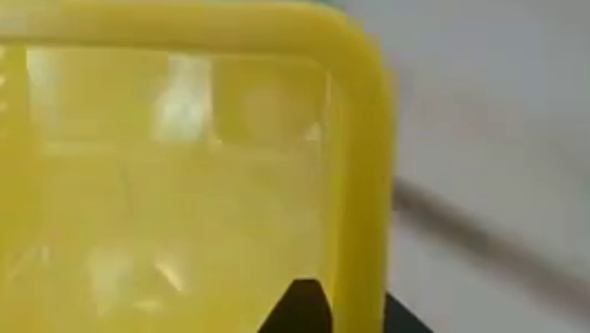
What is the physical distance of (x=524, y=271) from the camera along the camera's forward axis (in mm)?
413

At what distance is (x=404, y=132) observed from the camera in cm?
43.6

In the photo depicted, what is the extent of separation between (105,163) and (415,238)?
1.050 feet

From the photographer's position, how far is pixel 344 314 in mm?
76

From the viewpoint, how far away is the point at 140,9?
0.069m

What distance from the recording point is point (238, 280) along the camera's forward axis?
15.5 cm

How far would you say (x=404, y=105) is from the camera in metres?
0.444

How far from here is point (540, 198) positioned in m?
0.379

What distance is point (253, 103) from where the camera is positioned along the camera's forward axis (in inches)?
5.88

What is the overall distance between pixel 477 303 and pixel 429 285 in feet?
0.101

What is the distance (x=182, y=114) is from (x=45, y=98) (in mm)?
31

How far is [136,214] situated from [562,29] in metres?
0.336

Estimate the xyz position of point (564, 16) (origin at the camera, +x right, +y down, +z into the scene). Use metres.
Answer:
(0.154, -0.086, 0.425)

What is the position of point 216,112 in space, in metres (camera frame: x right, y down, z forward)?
(-0.017, -0.011, 0.151)

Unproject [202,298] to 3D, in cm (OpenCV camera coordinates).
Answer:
(-2.0, 2.9, 15.7)

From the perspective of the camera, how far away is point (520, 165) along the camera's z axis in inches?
15.45

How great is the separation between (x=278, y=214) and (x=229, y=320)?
2.6 cm

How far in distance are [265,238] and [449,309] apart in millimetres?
291
